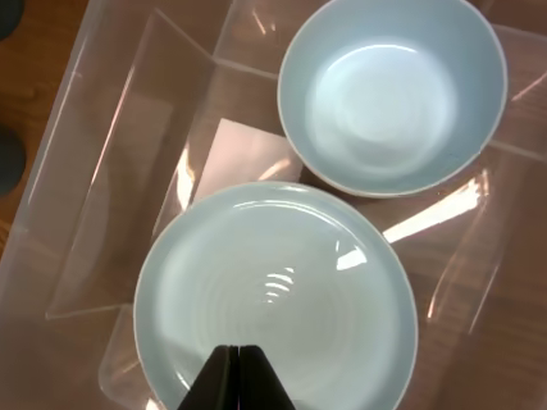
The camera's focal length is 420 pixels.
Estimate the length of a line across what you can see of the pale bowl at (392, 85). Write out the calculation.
Actual size ~ 11.9 cm
Opposite edges: (278, 94), (507, 94)
Apparent size = 507 - 278 = 229 px
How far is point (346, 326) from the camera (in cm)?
27.2
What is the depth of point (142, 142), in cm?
34.0
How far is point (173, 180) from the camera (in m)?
0.332
